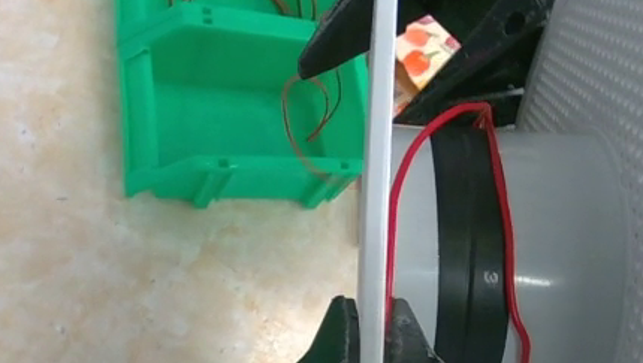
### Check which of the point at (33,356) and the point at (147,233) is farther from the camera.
The more distant is the point at (147,233).

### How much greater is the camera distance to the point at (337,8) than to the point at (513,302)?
My estimate is 0.155 meters.

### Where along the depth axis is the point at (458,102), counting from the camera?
Looks like 0.265 meters.

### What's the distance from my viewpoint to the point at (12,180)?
That's 0.460 meters.

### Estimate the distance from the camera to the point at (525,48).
About 0.231 meters.

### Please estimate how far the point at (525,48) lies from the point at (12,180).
It's about 0.368 meters.

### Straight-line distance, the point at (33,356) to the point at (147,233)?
Around 0.111 meters, point to point.

